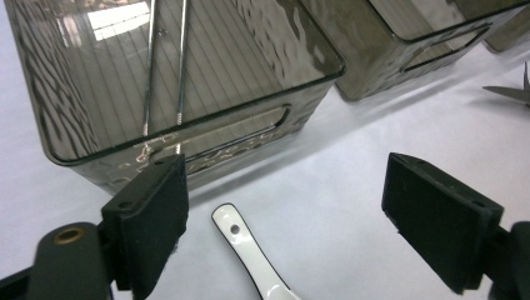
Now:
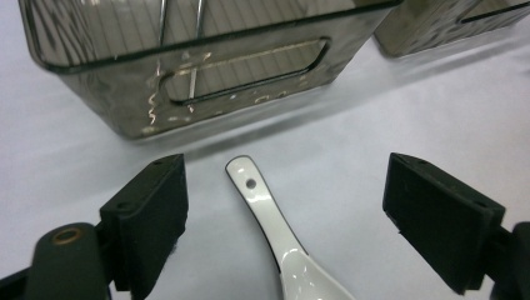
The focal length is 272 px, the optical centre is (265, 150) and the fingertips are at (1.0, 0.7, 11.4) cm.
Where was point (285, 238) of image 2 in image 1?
[268, 275]
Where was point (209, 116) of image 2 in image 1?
[195, 171]
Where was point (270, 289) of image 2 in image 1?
out of view
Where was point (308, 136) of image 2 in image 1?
[283, 180]
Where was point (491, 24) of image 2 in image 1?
[434, 66]
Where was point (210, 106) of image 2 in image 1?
[196, 163]
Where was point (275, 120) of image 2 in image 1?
[253, 168]
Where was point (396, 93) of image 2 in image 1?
[359, 132]
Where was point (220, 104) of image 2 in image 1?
[204, 160]
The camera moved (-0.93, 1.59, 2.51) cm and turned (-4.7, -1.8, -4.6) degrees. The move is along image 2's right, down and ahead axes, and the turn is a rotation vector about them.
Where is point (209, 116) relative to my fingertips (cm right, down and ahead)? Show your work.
In image 1: (195, 171)
Lens distortion: small
Corrected for the turn = (195, 171) rotated by (4.7, 1.8, 4.6) degrees = (204, 143)
Shift in y = 143 - 116 = 27 px
Pixels from centre = 143 - 150 = -7 px
Depth = (focal length × move down - pixels from centre × move ahead) / shift = (272 × 1.59 - (-7) × 2.51) / 27 = (432.48 - (-17.57)) / 27 = 450.05 / 27 = 16.7 cm
Right of the camera = (x - centre x) × depth / focal length = (209 - 265) × 16.7 / 272 = -3.4 cm
Down from the camera = (y - centre y) × depth / focal length = (116 - 150) × 16.7 / 272 = -2.1 cm
Offset = (right, down, depth) - fingertips = (-3.4, -2.1, 16.7) - (1.0, 0.7, 11.4) = (-4.4, -2.8, 5.3) cm
Between the fingers? no
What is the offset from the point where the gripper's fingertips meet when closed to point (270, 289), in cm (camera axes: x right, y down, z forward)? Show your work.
In image 1: out of view, so can't triangulate
Depth ≈ 15.1 cm
Right of the camera = (x - centre x) × depth / focal length = (270 - 265) × 15.1 / 272 = 0.3 cm
Down from the camera = (y - centre y) × depth / focal length = (289 - 150) × 15.1 / 272 = 7.7 cm
Offset = (right, down, depth) - fingertips = (0.3, 7.7, 15.1) - (1.0, 0.7, 11.4) = (-0.7, 7.0, 3.7) cm
Between the fingers? no
